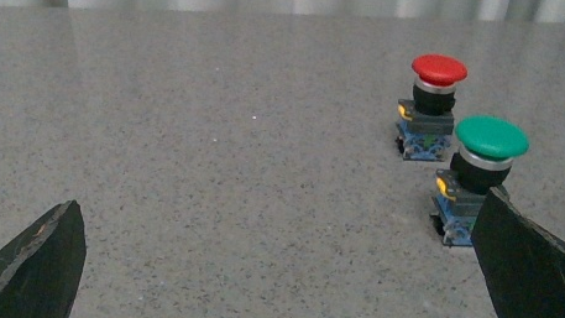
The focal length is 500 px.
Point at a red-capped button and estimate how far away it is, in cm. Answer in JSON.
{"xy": [441, 71], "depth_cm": 34.8}
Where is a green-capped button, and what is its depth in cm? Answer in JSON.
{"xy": [491, 137], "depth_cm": 27.1}
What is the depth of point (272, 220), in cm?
32.0
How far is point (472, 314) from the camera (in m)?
0.259
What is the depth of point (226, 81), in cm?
50.1
